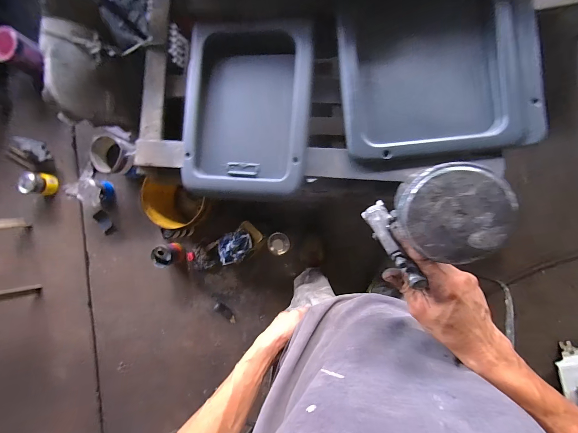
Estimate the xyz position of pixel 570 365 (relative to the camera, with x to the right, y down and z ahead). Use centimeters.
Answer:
(107.1, 56.8, 103.4)

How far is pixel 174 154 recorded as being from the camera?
65.9 centimetres

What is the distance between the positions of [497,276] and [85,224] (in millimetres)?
1965

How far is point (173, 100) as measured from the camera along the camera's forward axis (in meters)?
0.69

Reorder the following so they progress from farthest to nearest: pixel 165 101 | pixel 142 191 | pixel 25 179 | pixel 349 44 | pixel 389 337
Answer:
1. pixel 25 179
2. pixel 142 191
3. pixel 165 101
4. pixel 349 44
5. pixel 389 337

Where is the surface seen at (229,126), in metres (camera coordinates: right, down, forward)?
(-0.142, -0.216, 0.649)

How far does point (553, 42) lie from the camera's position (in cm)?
104.6

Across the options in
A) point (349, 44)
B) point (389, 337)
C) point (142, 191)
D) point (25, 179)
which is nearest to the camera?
point (389, 337)

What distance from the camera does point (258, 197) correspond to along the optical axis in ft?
2.10

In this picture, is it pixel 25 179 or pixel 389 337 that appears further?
pixel 25 179

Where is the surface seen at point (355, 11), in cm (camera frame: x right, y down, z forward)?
(15.3, -47.3, 62.7)

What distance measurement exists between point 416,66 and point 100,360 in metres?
1.81

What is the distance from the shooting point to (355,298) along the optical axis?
0.49 m

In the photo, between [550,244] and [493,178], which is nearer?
[493,178]

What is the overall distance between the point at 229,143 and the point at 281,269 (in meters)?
0.73

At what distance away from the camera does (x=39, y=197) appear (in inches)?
56.19

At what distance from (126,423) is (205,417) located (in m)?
1.36

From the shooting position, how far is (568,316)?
1092mm

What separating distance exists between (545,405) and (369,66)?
2.099ft

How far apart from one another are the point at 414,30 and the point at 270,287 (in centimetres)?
106.8

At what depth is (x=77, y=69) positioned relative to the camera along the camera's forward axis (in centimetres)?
74.8

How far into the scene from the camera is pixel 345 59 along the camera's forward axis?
0.59 m

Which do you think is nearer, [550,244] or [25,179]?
[550,244]
